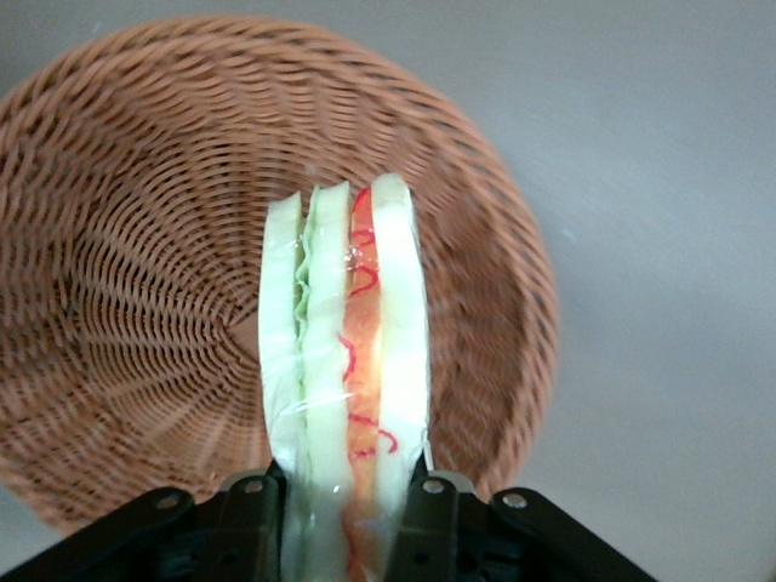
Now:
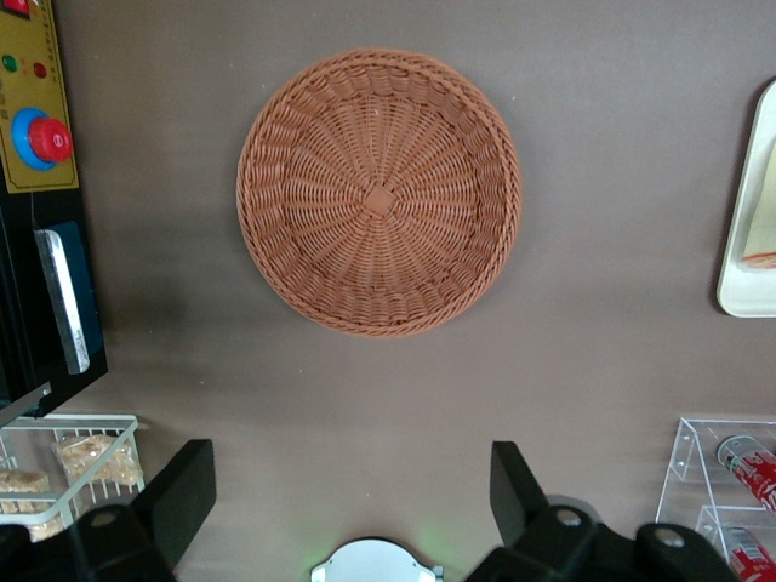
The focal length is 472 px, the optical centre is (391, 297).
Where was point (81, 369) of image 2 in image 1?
out of view
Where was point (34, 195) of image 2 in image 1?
out of view
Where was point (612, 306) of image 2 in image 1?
out of view
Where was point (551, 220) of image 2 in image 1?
[555, 451]
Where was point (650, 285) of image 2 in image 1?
out of view
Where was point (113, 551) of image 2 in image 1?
on the gripper
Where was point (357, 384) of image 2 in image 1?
out of view
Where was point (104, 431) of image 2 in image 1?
out of view
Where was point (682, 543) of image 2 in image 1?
on the gripper
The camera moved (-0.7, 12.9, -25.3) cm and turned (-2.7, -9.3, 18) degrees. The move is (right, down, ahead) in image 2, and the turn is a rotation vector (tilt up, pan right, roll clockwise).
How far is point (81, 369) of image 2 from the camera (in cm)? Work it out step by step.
In image 1: out of view, so can't triangulate
Estimated depth ≈ 49.4 cm
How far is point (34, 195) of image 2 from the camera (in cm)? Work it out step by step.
In image 1: out of view, so can't triangulate
Estimated depth ≈ 45.5 cm
